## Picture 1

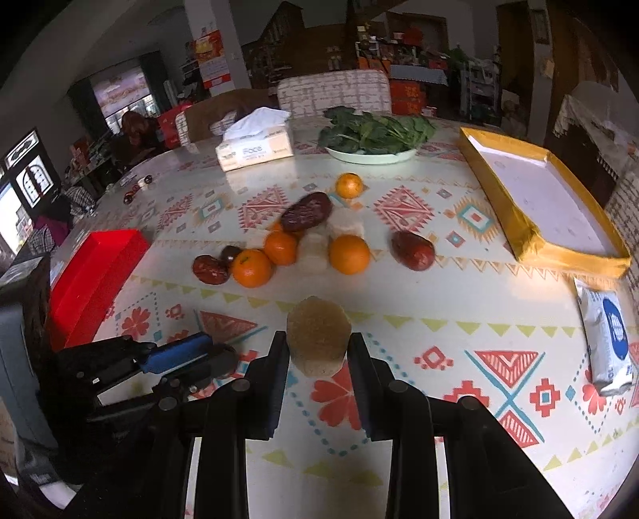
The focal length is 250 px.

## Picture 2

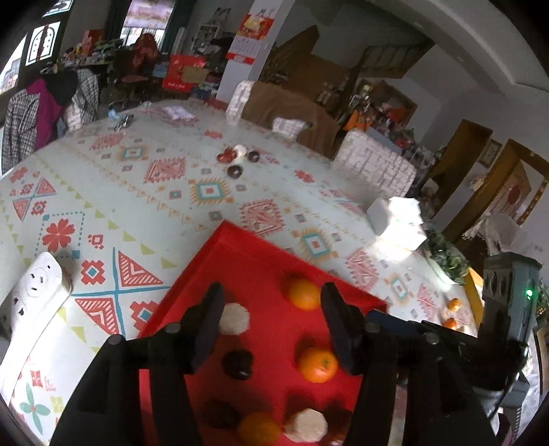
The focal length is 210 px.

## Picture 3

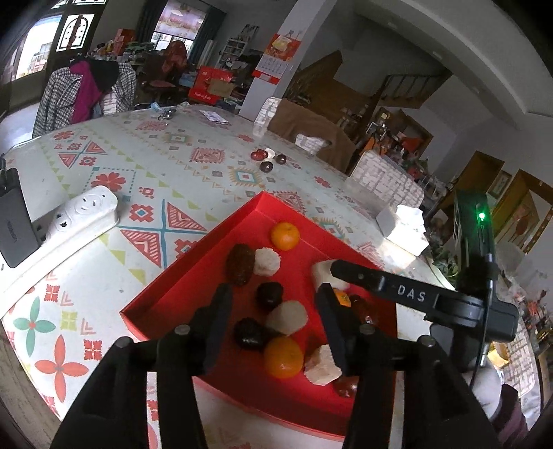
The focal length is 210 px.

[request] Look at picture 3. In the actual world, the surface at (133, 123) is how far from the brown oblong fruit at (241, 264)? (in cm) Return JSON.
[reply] {"estimate_cm": 44.4}
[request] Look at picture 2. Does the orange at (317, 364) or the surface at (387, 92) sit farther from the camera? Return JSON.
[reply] {"estimate": "surface at (387, 92)"}
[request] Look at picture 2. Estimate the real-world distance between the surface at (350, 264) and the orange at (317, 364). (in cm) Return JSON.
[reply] {"estimate_cm": 19.1}
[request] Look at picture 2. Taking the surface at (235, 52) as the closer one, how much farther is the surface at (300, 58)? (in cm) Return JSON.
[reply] {"estimate_cm": 107.4}
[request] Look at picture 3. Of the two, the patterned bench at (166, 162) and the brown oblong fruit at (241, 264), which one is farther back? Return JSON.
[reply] {"estimate": "patterned bench"}
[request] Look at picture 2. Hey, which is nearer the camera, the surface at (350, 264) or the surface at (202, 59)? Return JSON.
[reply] {"estimate": "surface at (350, 264)"}
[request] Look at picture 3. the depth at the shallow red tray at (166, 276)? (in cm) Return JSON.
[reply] {"estimate_cm": 14.6}
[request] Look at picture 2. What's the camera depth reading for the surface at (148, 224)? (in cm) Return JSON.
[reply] {"estimate_cm": 22.6}
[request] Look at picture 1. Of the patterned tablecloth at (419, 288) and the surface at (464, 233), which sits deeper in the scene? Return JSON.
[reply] {"estimate": "surface at (464, 233)"}
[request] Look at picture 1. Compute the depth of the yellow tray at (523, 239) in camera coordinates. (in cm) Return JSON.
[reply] {"estimate_cm": 17.4}
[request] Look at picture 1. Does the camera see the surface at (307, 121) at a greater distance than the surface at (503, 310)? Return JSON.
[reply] {"estimate": true}
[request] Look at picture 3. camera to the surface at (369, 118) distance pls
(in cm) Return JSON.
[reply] {"estimate_cm": 266.5}
